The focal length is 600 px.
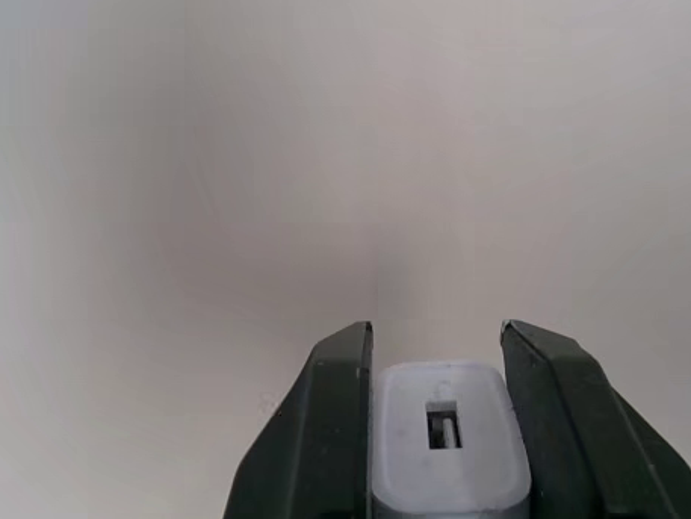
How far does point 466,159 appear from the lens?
15.0cm

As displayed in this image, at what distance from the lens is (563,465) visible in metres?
0.066

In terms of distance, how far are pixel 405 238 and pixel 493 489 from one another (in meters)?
0.088

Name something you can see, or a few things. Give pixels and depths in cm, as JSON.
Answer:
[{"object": "small white boxy charger", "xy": [448, 454], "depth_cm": 7.7}]

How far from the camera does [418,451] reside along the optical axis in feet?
0.254

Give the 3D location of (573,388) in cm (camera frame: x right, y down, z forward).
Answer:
(2.8, 1.6, 7.1)

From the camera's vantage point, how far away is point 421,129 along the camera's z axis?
15.1 centimetres

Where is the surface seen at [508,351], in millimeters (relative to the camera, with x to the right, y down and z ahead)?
(26, 15, 94)

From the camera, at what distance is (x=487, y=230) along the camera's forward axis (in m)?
0.150

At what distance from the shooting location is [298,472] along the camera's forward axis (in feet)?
0.209

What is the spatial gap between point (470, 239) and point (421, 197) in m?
0.017

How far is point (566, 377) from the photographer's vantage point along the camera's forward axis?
7.3 cm

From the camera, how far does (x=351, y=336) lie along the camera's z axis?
95mm
